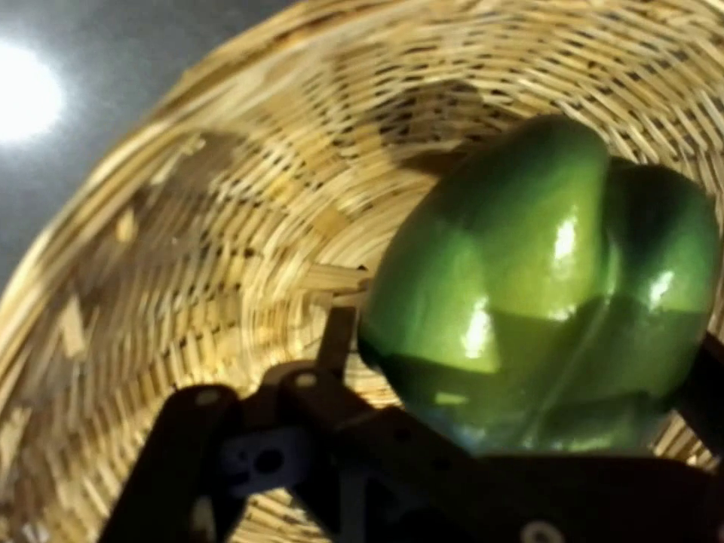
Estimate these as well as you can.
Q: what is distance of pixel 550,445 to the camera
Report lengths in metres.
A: 0.114 m
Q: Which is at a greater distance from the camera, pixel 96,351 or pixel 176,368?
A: pixel 176,368
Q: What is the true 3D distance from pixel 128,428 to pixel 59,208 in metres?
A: 0.067 m
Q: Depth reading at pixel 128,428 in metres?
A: 0.164 m
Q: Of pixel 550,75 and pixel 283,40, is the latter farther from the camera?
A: no
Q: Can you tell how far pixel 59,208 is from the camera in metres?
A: 0.169 m
